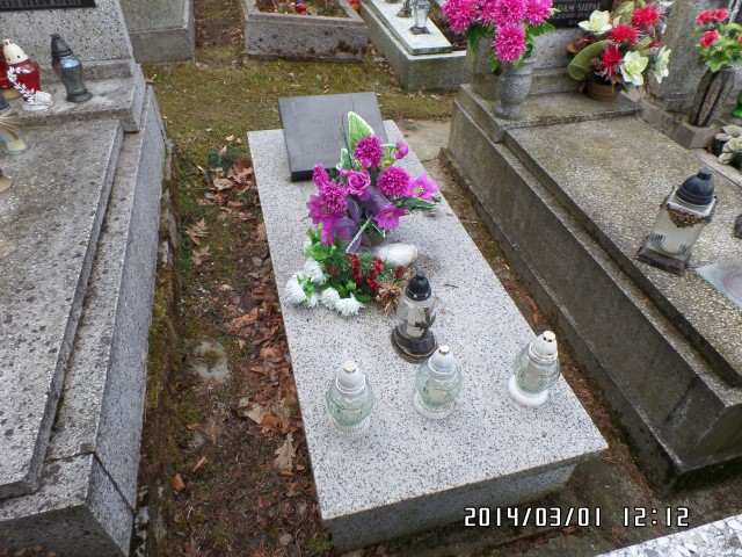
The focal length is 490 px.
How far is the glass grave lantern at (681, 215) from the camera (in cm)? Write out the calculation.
Opposite edges: (708, 169), (658, 268)
Actual size ≈ 34.0 cm
Size in the image = √((708 - 658)² + (268 - 169)²) = 111 px
Distance from the camera = focal length × actual size / size in the image = 490 × 34.0 / 111 = 150.1 cm
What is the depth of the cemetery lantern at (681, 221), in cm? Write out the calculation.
Opposite edges: (708, 169), (657, 268)
Actual size ≈ 34.0 cm
Size in the image = √((708 - 657)² + (268 - 169)²) = 111 px
Distance from the camera = focal length × actual size / size in the image = 490 × 34.0 / 111 = 150.1 cm
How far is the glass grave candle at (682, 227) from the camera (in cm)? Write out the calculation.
Opposite edges: (708, 169), (658, 268)
Actual size ≈ 33.9 cm
Size in the image = √((708 - 658)² + (268 - 169)²) = 111 px
Distance from the camera = focal length × actual size / size in the image = 490 × 33.9 / 111 = 149.6 cm
